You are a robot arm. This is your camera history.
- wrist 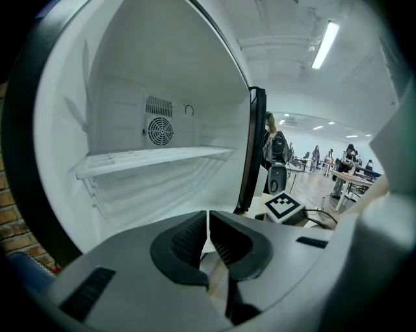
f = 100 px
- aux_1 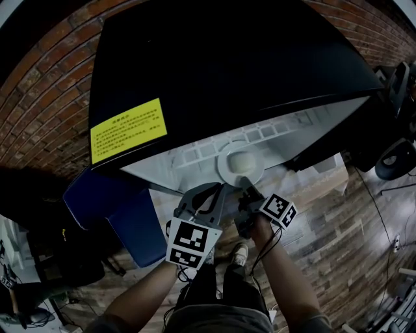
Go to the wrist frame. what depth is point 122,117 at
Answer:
Point 122,117 sits about 16.9 centimeters away.
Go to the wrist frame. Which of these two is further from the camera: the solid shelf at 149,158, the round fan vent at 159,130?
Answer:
The round fan vent is further away.
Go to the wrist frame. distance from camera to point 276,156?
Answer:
Somewhere near 108.1 centimeters.
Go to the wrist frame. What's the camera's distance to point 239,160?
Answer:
The camera is 33.6 centimeters from point 239,160.
